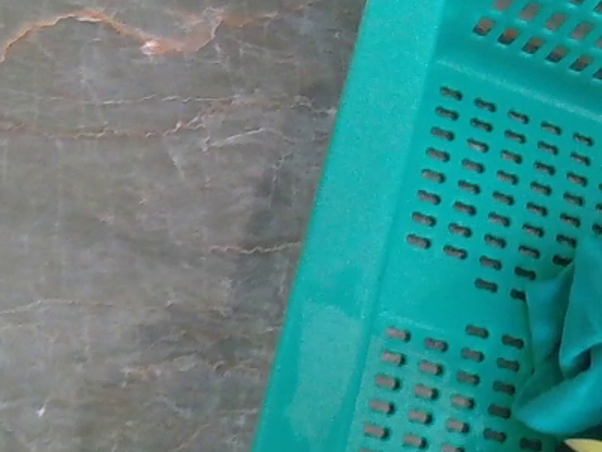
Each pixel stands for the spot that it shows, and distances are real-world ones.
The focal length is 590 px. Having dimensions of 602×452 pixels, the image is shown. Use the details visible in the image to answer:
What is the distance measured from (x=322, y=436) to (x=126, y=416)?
111mm

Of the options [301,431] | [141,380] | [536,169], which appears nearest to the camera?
[301,431]

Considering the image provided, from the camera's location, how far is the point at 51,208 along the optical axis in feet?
0.665

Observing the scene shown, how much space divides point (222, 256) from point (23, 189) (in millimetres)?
72

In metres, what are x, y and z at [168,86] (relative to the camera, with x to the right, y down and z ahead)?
(-0.049, -0.052, 0.219)

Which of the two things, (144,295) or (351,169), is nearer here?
(351,169)

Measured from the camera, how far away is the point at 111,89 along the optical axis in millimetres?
215

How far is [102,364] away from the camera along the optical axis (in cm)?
19.6

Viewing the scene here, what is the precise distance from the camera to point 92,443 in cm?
19.1

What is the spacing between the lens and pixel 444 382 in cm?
21.6

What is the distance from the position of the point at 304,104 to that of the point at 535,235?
0.107 metres

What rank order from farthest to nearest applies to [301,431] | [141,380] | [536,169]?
[536,169], [141,380], [301,431]

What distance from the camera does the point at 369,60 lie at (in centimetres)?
12.2

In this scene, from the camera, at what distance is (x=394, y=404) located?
0.211 metres

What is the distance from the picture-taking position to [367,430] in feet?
0.690

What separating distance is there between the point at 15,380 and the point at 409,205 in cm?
15.3

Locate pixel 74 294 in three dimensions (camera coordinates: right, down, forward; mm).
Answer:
(-78, 23, 199)

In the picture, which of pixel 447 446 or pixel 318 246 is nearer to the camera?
pixel 318 246

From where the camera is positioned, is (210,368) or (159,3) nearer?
(210,368)

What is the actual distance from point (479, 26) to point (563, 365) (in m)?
0.130

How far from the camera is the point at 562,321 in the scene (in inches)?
8.44

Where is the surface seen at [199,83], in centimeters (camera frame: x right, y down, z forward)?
(-3.8, -5.3, 22.2)

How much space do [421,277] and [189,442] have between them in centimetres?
10.3
